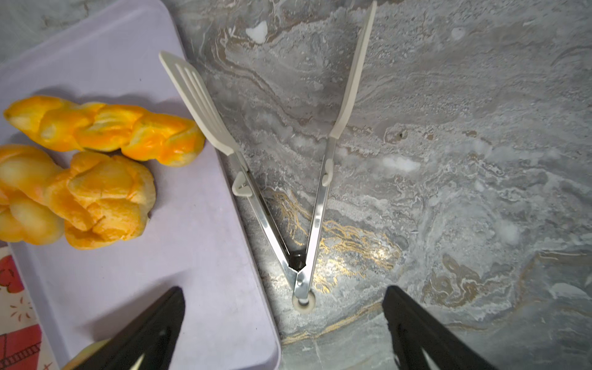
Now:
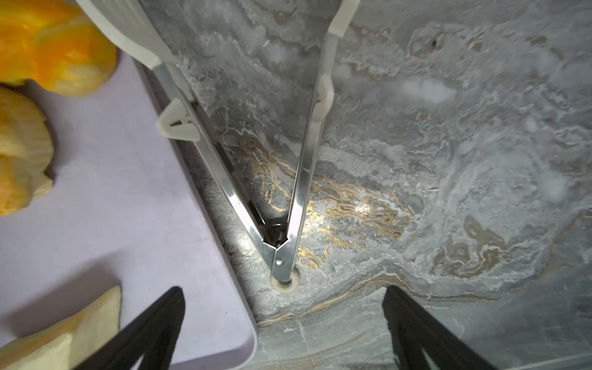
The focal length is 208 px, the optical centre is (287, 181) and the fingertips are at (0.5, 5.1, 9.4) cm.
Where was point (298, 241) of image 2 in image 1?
[314, 268]
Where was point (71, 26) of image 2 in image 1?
[187, 133]
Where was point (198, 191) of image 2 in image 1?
[243, 229]
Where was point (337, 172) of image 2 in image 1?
[341, 217]
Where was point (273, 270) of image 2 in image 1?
[295, 290]
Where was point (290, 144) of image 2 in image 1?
[308, 197]
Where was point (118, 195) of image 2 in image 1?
[189, 230]
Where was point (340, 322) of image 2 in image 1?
[350, 344]
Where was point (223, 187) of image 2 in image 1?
[263, 226]
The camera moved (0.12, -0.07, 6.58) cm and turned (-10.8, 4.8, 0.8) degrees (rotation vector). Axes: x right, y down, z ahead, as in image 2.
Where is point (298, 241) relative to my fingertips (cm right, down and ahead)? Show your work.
Match in image 1: (314, 268)
Lens distortion: small, but non-square pixels can throw off triangulation
Depth ≈ 14.0 cm
Right of the camera ≈ 0.8 cm
Down from the camera ≈ 3.8 cm
From the fingertips = (right, down, depth) - fingertips = (0.8, 3.8, 14.0) - (0.5, 5.1, 9.4) = (0.3, -1.3, 4.6) cm
Would the fingertips close on that exact spot? no
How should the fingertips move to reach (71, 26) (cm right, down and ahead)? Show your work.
Match in image 1: (187, 133)
Lens distortion: small
Without the rotation = (187, 133) rotated by (10.8, -4.8, -0.8) degrees = (156, 88)
Shift in x = 156 - 71 = 85 px
Pixels from centre = 156 - 287 = -131 px
Depth = (focal length · move right - pixels from centre · move ahead) / shift = (208 · 0.12 - (-131) · 6.58) / 85 = (24.96 - (-861.98)) / 85 = 886.94 / 85 = 10.4 cm
Right of the camera ≈ -10.9 cm
Down from the camera ≈ -7.3 cm
From the fingertips = (right, down, depth) - fingertips = (-10.9, -7.3, 10.4) - (0.5, 5.1, 9.4) = (-11.4, -12.4, 1.0) cm
Would the fingertips close on that exact spot? no
